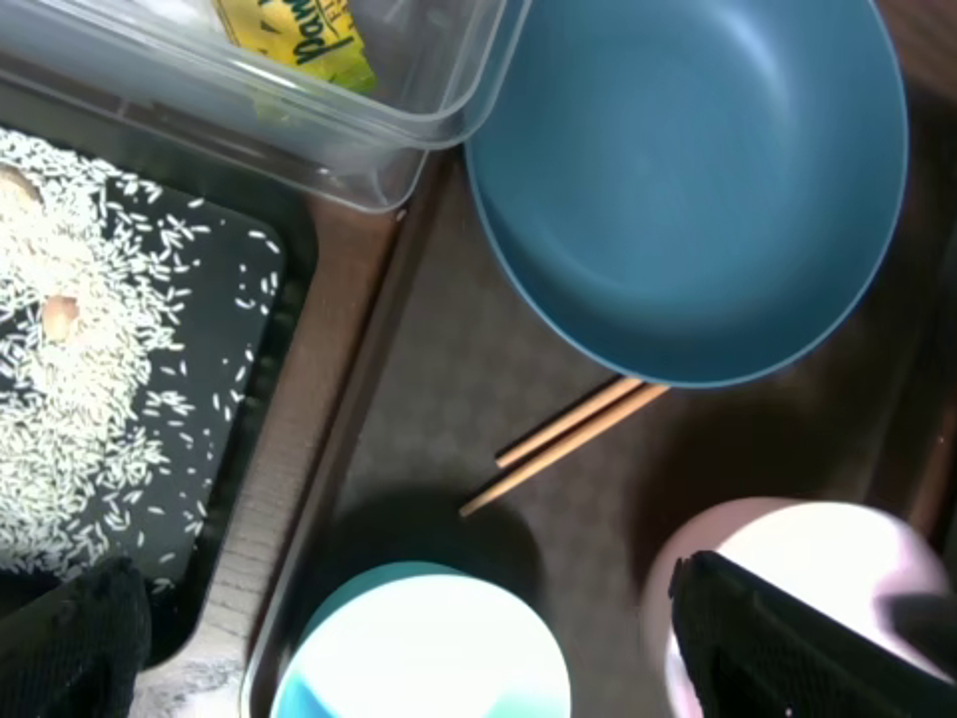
* **approach-axis distance from the gripper tips to the yellow snack wrapper at (294, 36):** 0.20 m
* **hand lateral shift for the black tray at (252, 260):** 0.06 m to the left
* **lateral correction for the yellow snack wrapper at (294, 36):** Left
* **tool tip to the black tray at (252, 260) along axis:** 0.19 m
